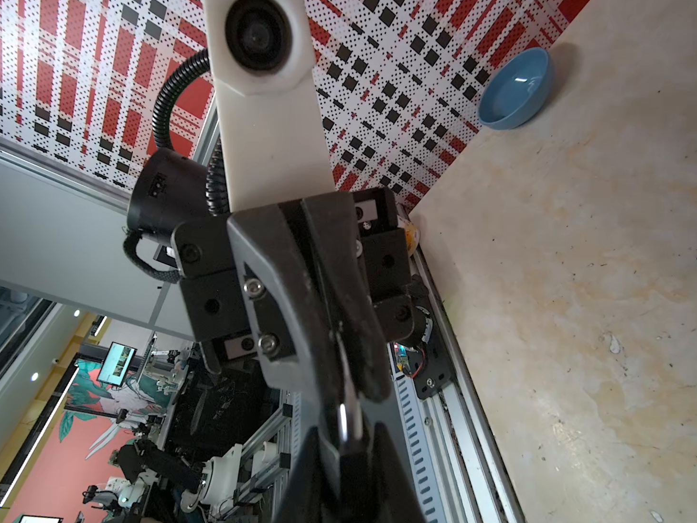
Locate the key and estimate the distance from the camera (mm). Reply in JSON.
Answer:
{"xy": [346, 419], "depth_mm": 66}

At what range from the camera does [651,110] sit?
0.361 m

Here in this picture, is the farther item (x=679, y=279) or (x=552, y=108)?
(x=552, y=108)

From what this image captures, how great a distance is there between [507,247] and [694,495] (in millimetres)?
283

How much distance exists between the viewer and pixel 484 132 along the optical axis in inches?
23.13

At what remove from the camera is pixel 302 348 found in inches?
2.84

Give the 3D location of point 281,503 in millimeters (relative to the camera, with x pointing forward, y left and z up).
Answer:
(65, 14, -46)

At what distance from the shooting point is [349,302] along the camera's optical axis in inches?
3.03

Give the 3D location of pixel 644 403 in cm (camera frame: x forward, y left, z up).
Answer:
(27.9, -25.3, -11.4)

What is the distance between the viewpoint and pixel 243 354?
150 mm

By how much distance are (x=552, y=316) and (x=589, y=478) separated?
14.8 centimetres

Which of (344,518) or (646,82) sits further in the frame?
(646,82)

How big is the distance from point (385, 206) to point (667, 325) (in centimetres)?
30.0

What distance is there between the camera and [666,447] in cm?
25.9

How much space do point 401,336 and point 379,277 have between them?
2.7cm

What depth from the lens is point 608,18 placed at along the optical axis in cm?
45.1

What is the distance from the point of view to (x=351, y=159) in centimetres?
68.1

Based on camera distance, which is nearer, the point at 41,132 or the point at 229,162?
the point at 229,162
